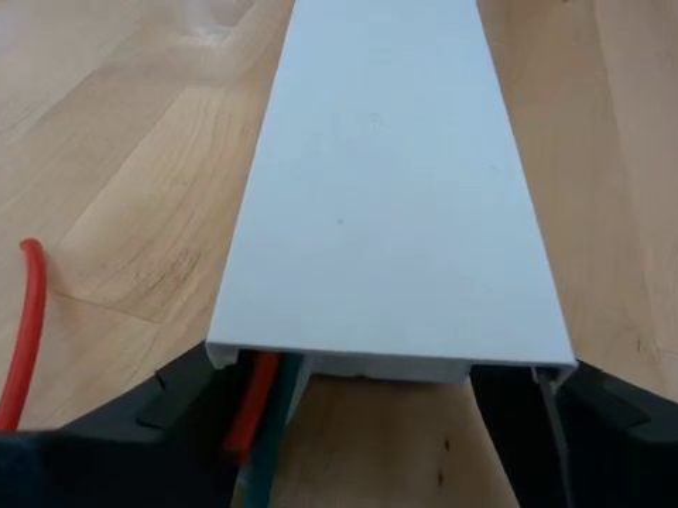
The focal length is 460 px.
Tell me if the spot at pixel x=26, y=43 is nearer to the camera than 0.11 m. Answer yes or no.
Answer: no
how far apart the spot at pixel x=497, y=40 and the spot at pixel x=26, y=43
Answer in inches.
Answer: About 8.9 in.
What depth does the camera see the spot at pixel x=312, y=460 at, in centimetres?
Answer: 10.4 cm or so.
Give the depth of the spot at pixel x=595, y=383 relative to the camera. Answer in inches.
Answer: Looks like 2.9 in.
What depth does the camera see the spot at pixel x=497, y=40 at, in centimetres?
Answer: Roughly 22.9 cm from the viewpoint.
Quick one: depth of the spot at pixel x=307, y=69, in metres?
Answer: The camera is 0.113 m from the spot at pixel x=307, y=69.
